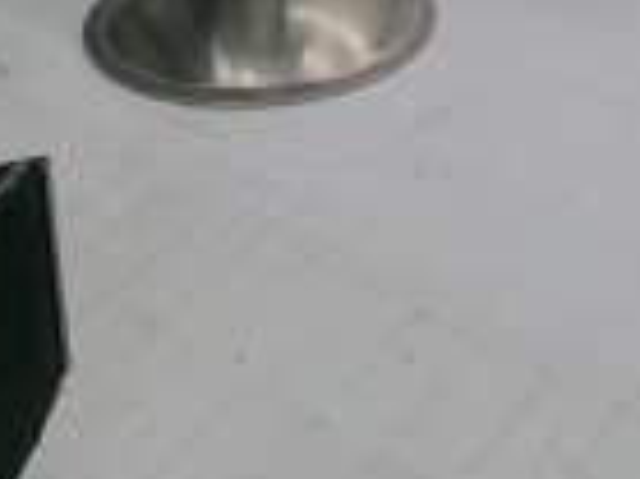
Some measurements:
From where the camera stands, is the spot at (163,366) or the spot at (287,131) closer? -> The spot at (163,366).
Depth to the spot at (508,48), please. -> 391 millimeters.
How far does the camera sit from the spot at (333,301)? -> 282 millimeters.
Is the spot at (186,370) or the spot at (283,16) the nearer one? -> The spot at (186,370).
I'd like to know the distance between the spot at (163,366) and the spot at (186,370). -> 7 millimeters.
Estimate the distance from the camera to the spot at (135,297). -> 288 millimeters.
